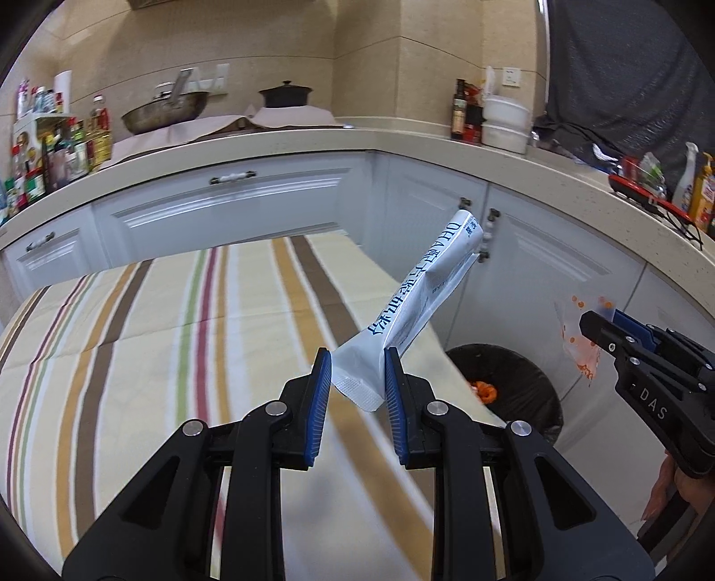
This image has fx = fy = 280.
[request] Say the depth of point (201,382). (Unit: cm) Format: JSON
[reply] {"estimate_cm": 21.0}
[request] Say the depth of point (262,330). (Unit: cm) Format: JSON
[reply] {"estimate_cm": 27.5}
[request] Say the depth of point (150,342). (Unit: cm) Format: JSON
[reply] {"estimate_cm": 24.0}
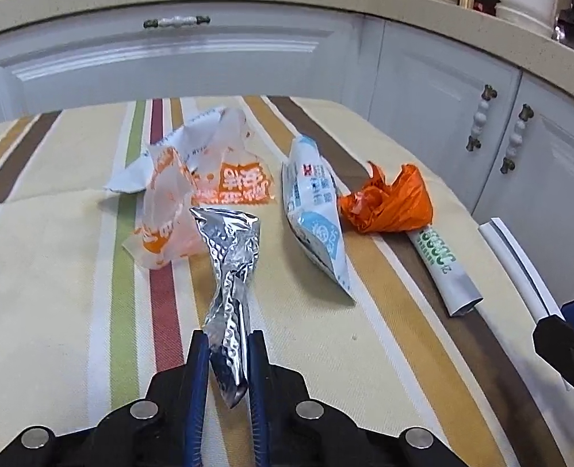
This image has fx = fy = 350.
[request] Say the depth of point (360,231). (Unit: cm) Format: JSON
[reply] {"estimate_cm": 21.8}
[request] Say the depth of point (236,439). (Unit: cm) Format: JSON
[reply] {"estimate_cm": 11.3}
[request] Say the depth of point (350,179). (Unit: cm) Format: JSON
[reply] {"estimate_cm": 27.5}
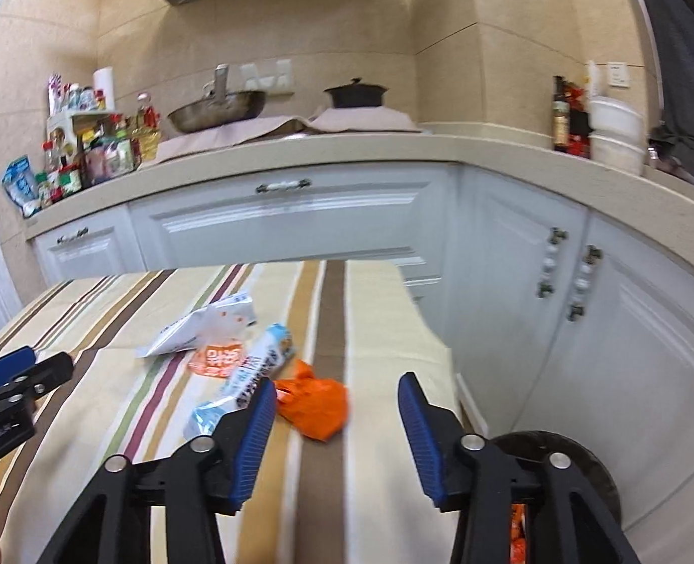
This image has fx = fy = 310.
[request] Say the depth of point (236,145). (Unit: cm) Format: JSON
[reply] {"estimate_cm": 62.4}
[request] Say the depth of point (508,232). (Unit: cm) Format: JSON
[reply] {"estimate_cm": 54.3}
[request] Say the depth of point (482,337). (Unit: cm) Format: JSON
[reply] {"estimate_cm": 68.7}
